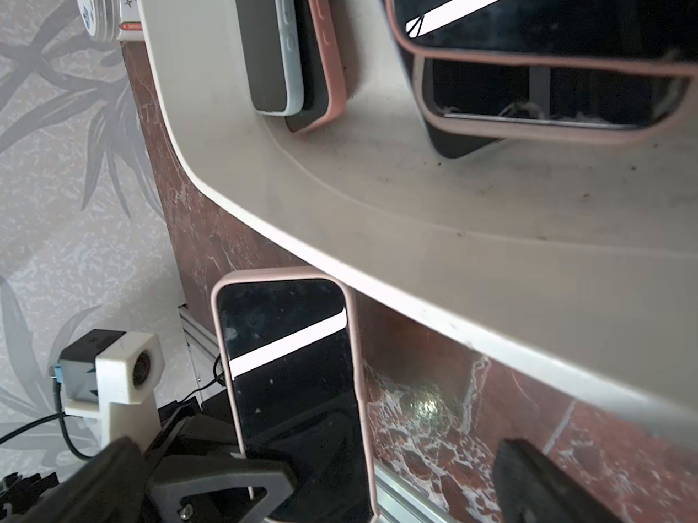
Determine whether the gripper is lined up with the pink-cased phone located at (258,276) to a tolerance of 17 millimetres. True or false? false
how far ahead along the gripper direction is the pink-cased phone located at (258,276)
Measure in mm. 98
